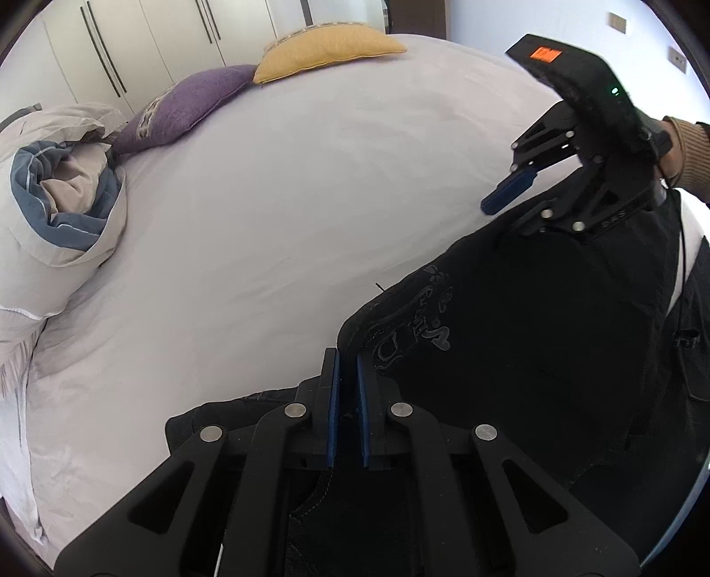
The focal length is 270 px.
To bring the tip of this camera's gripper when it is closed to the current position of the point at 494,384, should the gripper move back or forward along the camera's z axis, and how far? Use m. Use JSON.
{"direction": "forward", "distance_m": 0.030}

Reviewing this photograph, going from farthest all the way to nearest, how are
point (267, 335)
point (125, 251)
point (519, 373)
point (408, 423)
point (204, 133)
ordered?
point (204, 133), point (125, 251), point (267, 335), point (519, 373), point (408, 423)

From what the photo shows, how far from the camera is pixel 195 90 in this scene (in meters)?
0.562

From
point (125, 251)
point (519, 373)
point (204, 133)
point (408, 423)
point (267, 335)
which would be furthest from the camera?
point (204, 133)

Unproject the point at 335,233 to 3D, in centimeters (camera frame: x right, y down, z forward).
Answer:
(-1.6, -7.2, 33.2)

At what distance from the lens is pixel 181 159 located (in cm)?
52.9

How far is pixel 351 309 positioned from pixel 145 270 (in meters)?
0.341

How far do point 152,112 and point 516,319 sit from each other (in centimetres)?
99.9

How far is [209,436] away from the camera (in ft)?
0.201

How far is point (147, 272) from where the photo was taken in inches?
13.85

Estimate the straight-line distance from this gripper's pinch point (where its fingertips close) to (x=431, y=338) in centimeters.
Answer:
7.4

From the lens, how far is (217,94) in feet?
1.951

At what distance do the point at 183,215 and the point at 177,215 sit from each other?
0.019m

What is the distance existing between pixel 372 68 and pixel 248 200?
20.27 inches

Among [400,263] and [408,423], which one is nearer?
[408,423]

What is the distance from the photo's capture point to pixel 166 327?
0.972 ft

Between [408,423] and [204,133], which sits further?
[204,133]

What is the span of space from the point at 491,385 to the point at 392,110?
0.485 meters

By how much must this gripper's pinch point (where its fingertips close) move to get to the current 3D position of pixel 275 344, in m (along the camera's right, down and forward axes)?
(-0.074, 0.017, 0.139)

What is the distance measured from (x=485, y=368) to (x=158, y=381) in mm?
339

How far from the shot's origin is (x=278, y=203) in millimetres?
375

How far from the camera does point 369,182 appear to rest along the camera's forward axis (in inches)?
14.47

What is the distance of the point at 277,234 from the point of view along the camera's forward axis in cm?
34.4

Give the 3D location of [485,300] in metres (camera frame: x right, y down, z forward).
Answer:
(0.098, 0.006, 0.182)

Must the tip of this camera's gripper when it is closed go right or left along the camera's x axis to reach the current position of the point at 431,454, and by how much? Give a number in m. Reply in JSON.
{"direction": "right", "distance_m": 0.020}

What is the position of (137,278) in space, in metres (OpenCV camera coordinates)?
(-0.340, -0.024, 0.350)
